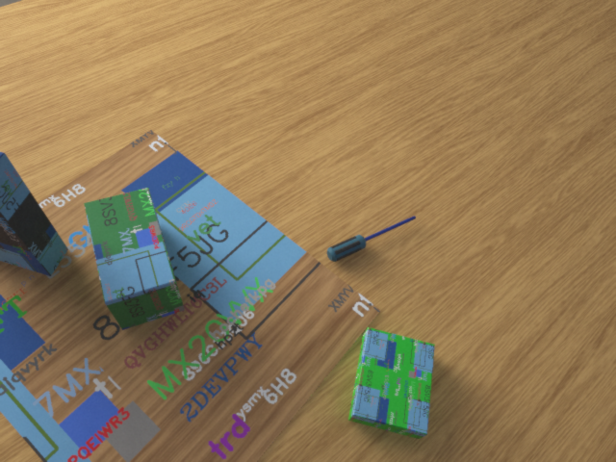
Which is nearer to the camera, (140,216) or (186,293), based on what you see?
(140,216)

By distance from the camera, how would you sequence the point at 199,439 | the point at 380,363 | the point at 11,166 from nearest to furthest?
the point at 11,166, the point at 199,439, the point at 380,363

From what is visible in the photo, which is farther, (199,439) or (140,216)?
(140,216)

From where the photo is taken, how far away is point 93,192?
600mm

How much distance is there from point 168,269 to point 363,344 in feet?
0.724

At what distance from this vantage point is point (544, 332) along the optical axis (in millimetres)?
563

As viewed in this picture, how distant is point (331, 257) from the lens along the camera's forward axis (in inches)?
22.53

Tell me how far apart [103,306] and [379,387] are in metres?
0.311

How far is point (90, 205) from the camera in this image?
1.645 ft

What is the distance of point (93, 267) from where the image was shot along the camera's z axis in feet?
1.791

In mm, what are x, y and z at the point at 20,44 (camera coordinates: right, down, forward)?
(-442, -287, 729)

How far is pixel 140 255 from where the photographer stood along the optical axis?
18.76 inches

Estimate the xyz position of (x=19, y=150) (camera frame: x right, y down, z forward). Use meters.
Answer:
(-0.380, -0.106, 0.624)

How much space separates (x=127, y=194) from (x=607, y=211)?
0.641 meters

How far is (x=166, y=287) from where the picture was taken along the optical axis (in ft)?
1.541

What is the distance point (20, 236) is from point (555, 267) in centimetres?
62.2

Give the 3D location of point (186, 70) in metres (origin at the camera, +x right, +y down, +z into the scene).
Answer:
(-0.189, -0.249, 0.736)

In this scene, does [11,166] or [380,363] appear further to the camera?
[380,363]

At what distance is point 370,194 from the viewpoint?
0.645 m

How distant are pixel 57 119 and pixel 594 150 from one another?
0.797m

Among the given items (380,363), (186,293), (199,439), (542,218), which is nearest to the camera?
(199,439)

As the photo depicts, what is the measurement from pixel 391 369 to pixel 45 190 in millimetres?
472

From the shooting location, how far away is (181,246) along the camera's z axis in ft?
1.874
